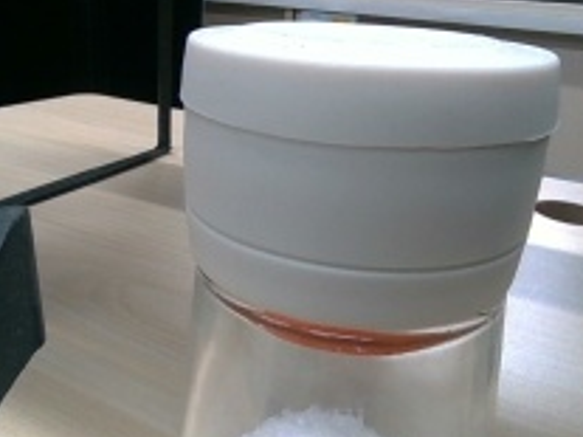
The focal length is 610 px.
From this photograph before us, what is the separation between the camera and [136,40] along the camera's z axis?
154.6 cm

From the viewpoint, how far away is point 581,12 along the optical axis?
148.5 cm

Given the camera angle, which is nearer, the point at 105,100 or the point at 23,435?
the point at 23,435

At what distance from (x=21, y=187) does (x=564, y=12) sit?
1467 mm

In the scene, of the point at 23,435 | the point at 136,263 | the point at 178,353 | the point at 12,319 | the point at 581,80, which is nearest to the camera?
the point at 12,319

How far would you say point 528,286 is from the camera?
1.073 ft

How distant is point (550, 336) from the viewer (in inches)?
11.15

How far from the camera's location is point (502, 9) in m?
1.571

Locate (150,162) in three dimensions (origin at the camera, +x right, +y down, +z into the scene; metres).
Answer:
(-0.113, -0.045, 0.485)

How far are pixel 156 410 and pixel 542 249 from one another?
0.258m

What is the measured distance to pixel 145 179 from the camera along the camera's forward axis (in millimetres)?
446

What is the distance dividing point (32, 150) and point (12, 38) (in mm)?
1160

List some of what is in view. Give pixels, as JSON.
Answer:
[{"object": "white-lidded jar", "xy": [367, 195]}]

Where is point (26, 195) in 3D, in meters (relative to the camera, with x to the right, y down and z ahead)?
(-0.172, -0.015, 0.391)

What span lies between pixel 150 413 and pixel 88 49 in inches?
60.58

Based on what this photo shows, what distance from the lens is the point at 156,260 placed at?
326mm

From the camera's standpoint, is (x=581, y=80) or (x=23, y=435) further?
(x=581, y=80)

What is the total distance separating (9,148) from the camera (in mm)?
500
